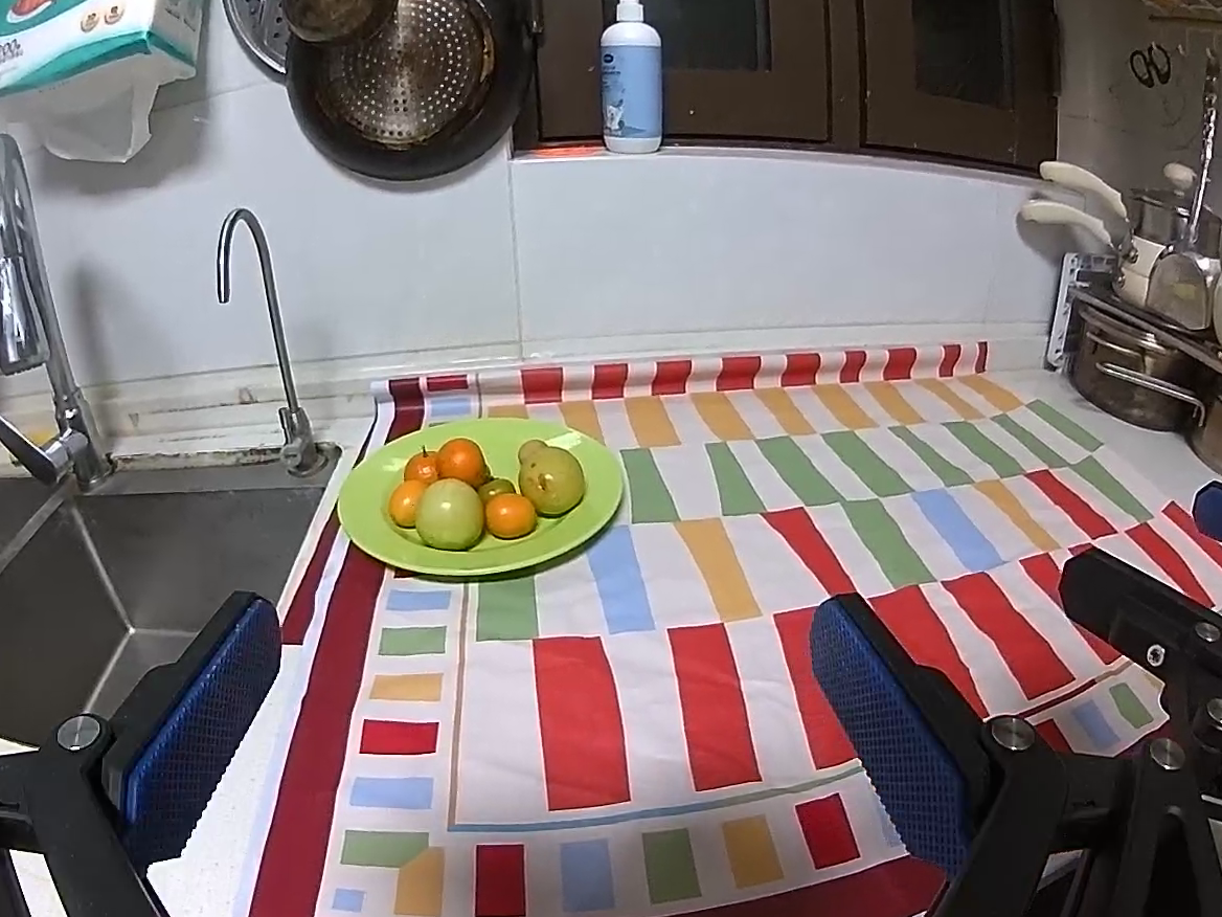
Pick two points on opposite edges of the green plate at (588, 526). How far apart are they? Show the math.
Physical size ~ 21.9 cm
Edge pixels: (337, 510), (623, 485)
Size in the image = sqrt((623 - 337)**2 + (510 - 485)**2) = 287 px
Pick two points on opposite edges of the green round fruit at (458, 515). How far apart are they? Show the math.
Physical size ~ 4.7 cm
Edge pixels: (415, 515), (483, 515)
Size in the image = 483 - 415 = 68 px
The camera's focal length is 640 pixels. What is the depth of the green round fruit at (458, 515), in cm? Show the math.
Depth = focal length * physical size / size in the image = 640 * 4.7 / 68 = 44.2 cm
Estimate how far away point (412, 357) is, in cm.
66.5
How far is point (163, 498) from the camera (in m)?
0.562
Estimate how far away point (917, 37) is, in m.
0.592
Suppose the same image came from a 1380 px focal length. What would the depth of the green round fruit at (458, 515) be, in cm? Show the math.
Depth = focal length * physical size / size in the image = 1380 * 4.7 / 68 = 95.4 cm
